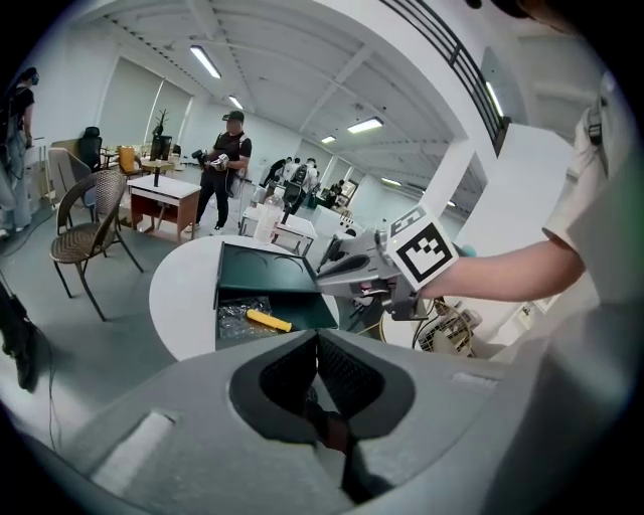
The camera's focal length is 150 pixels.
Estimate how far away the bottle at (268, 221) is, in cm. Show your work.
Physical size: about 18.2 cm
Endpoints: (261, 243), (279, 188)
Size in pixels = sqrt((279 - 261)^2 + (243 - 188)^2) = 58 px
Distance = focal length * physical size / size in pixels = 150 * 18.2 / 58 = 47.1 cm
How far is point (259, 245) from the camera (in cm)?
50.9
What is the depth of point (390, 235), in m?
0.162
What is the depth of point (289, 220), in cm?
148.1
